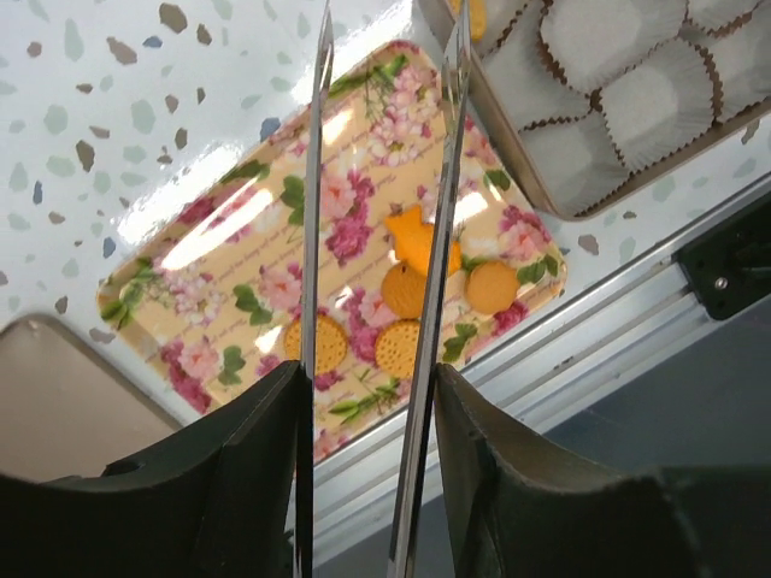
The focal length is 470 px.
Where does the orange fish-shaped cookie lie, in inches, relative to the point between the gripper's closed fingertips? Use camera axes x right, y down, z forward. (0.9, -2.5, 7.0)
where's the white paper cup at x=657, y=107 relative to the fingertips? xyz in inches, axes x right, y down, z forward (7.4, -5.9, 6.7)
